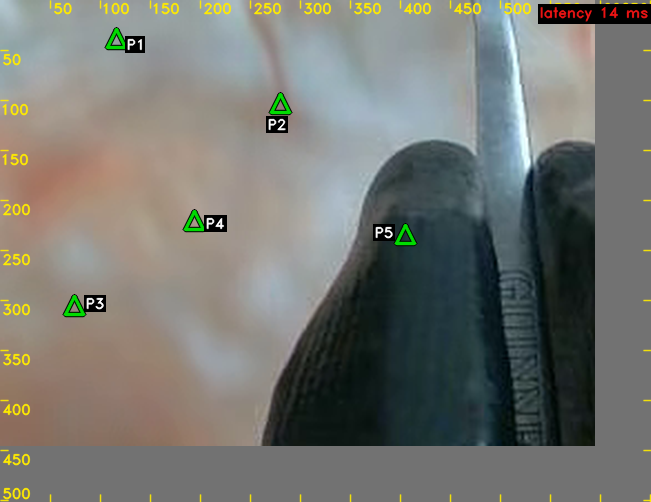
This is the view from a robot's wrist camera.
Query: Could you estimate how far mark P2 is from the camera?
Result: It's roughly 25.5cm from the lens.
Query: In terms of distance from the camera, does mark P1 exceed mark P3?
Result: Yep
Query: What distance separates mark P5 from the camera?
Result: It's 7.1cm away.
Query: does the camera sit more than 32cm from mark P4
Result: Nope
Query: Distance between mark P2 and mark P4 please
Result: That's roughly 5.3cm.
